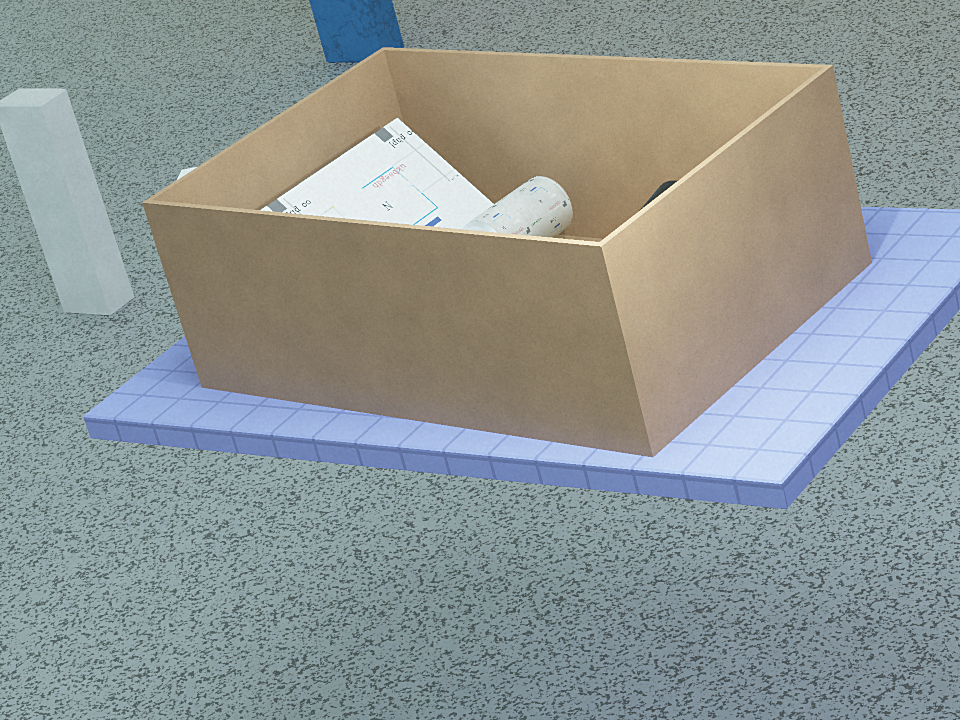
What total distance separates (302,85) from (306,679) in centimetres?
232.4

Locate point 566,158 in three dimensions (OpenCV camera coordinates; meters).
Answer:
(0.094, -0.220, 2.992)

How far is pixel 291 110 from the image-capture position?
298.2 centimetres

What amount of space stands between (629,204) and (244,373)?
457 millimetres

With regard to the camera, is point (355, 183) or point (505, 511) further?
point (505, 511)

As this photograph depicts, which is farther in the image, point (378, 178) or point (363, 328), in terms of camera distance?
point (378, 178)

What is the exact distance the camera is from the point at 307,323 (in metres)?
2.767

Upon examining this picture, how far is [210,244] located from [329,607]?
1.018 meters

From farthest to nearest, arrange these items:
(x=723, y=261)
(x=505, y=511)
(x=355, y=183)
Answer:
(x=505, y=511) > (x=355, y=183) > (x=723, y=261)

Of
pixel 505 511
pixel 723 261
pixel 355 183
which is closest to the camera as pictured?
pixel 723 261

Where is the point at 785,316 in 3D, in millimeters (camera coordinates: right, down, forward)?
(300, -43, 2693)

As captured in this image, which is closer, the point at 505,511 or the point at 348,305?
the point at 348,305

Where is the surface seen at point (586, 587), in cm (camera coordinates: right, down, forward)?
(14.0, 29.8, 359.4)

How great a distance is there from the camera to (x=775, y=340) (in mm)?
2684

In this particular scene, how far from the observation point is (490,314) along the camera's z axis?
2.590 metres

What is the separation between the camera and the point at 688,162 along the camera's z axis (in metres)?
2.884

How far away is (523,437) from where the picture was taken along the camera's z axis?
104.23 inches

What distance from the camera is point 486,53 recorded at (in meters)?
2.991

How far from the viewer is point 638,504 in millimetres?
3757

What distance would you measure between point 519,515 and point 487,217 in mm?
993

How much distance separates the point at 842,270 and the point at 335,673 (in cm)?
108.4

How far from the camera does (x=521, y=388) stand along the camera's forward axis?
2.614 metres

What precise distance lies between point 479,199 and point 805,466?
64.2cm
